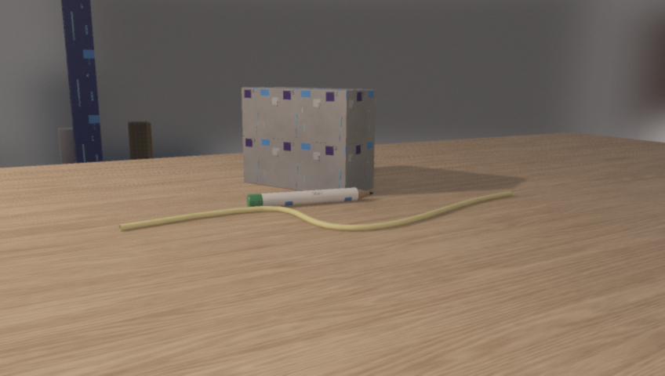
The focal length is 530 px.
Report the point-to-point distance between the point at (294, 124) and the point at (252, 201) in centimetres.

13.2 centimeters.

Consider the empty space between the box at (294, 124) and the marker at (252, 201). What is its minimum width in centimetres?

1.0 centimeters.

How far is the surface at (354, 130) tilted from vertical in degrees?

0°.

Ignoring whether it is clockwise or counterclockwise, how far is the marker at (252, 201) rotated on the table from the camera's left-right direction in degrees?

20°.

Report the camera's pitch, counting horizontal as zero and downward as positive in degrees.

12°.

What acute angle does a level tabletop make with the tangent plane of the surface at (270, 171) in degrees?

90°.

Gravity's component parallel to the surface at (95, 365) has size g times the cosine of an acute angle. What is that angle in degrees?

90°.

